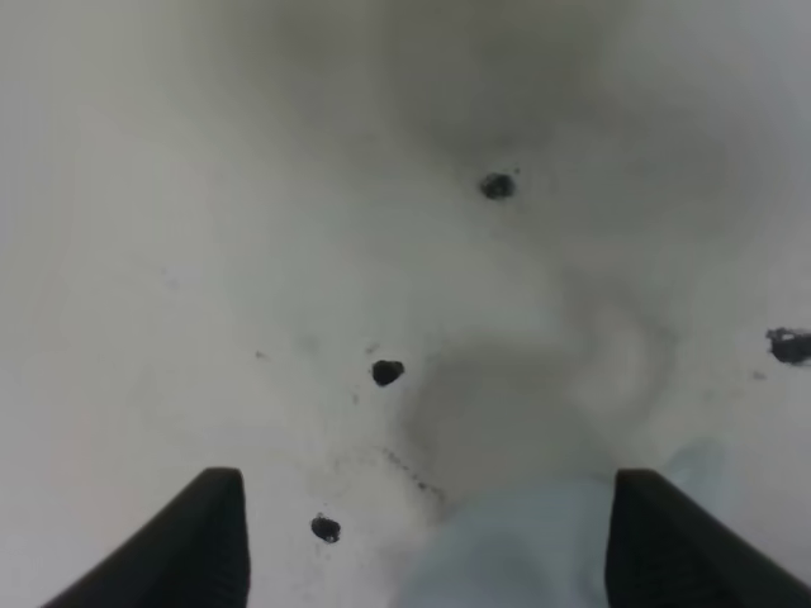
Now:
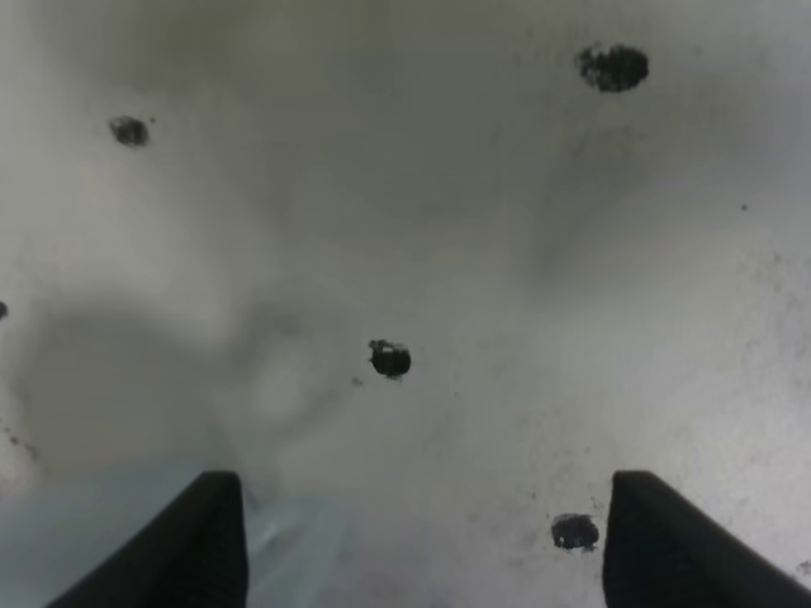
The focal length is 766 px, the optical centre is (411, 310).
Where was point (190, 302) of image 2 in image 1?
[571, 329]
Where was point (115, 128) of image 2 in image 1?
[484, 187]
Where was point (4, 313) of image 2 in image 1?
[401, 371]
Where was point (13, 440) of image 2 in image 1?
[420, 485]
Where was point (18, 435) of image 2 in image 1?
[424, 479]
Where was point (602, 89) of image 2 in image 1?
out of view
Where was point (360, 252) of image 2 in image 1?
[743, 246]
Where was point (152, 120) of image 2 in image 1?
[517, 171]
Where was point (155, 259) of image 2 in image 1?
[532, 295]
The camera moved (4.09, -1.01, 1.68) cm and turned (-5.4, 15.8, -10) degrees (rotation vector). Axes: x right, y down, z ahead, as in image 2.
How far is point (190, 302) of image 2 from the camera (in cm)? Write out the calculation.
Match in image 1: (571, 329)
Lens distortion: small
Without the rotation = (571, 329) rotated by (5.4, -15.8, 10) degrees = (359, 266)
Shift in x = 359 - 190 = 169 px
Pixels from centre = 359 - 411 = -52 px
Depth = (focal length * move right - pixels from centre * move ahead) / shift = (766 * 4.09 - (-52) * 1.68) / 169 = (3132.94 - (-87.36)) / 169 = 3220.3 / 169 = 19.1 cm
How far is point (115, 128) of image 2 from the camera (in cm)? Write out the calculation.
Match in image 1: (484, 187)
Lens distortion: small
Without the rotation = (484, 187) rotated by (5.4, -15.8, 10) degrees = (299, 106)
Shift in x = 299 - 115 = 184 px
Pixels from centre = 299 - 411 = -112 px
Depth = (focal length * move right - pixels from centre * move ahead) / shift = (766 * 4.09 - (-112) * 1.68) / 184 = (3132.94 - (-188.16)) / 184 = 3321.1 / 184 = 18.0 cm
